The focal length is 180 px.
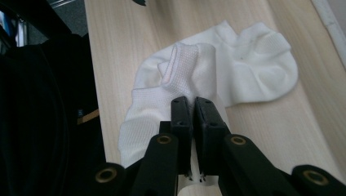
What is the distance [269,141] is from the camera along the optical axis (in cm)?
15.8

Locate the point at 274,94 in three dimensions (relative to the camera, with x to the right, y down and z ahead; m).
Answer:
(0.094, -0.003, 0.164)

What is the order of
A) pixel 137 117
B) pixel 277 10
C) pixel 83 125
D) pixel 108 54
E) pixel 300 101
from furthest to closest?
pixel 83 125 > pixel 108 54 > pixel 277 10 > pixel 300 101 > pixel 137 117

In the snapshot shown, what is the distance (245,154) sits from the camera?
6.0 centimetres

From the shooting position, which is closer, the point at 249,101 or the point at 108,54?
the point at 249,101

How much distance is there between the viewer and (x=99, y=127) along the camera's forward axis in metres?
0.300

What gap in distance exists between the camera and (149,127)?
0.099 meters

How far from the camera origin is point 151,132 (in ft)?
0.320

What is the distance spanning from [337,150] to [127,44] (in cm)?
22.8

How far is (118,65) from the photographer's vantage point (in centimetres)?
20.5

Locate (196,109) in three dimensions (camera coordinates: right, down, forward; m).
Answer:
(0.012, 0.006, 0.093)

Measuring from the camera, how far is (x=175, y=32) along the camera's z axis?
0.199 meters

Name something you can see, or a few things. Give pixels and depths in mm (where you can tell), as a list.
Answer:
- flat sock (262,67): 170 mm
- mesh sock (171,93)

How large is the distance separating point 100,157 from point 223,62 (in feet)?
0.784

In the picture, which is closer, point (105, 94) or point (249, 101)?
point (249, 101)

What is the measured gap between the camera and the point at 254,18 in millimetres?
185

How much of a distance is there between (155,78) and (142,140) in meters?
0.104

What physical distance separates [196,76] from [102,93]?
0.438 ft
